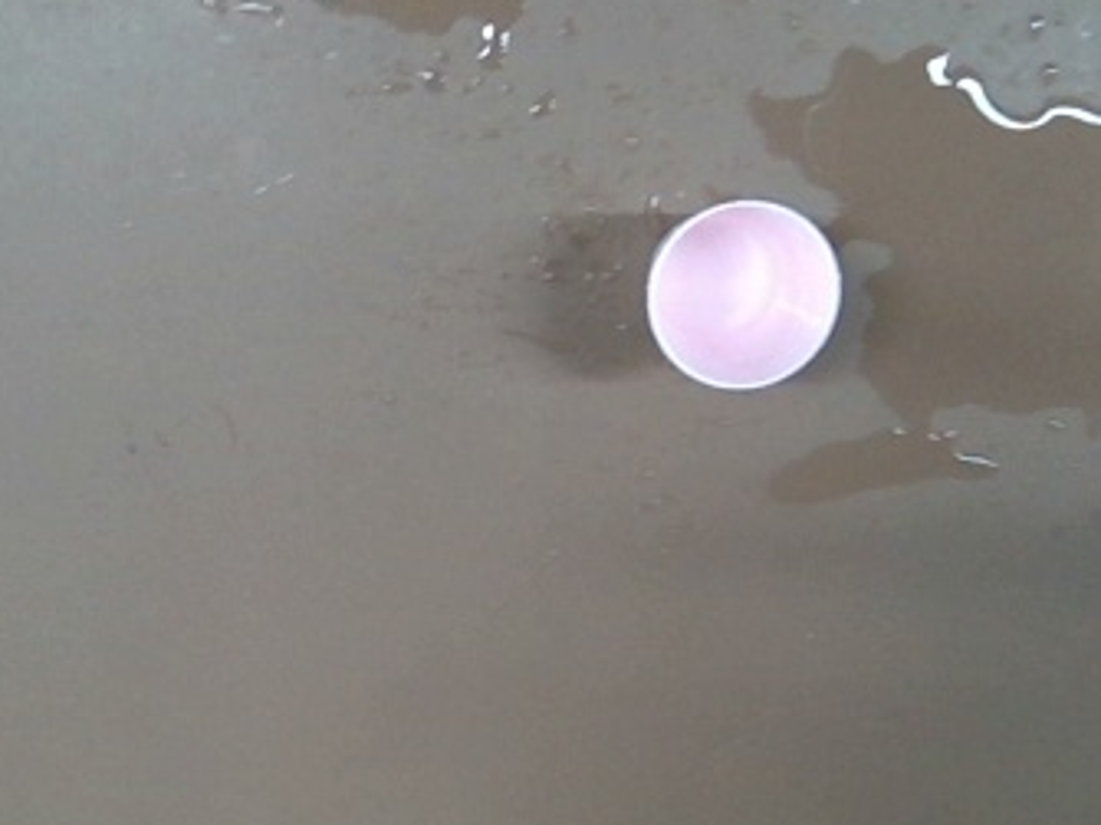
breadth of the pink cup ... 78 mm.
